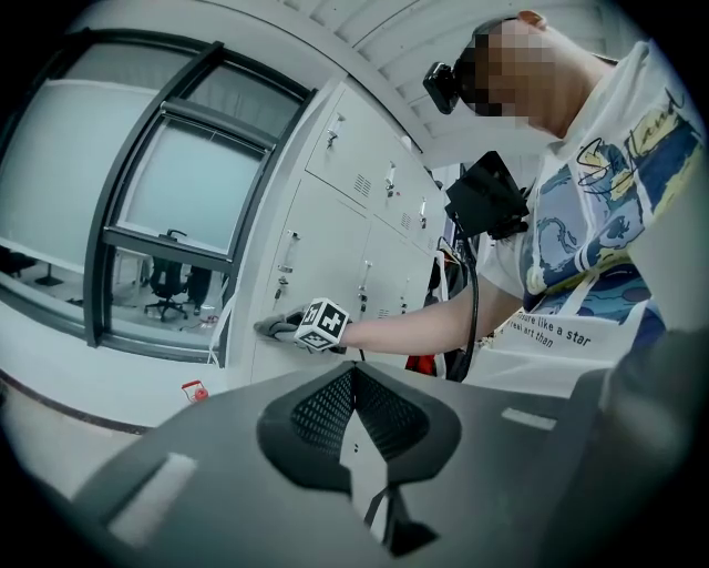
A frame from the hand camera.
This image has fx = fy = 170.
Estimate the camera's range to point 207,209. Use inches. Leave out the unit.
30.9

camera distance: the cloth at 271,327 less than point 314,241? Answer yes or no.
Yes.

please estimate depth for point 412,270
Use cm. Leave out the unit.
81.4

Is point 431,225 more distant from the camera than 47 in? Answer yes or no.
No.

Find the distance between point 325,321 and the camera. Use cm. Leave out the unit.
30.4

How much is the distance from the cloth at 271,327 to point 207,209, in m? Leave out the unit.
0.982

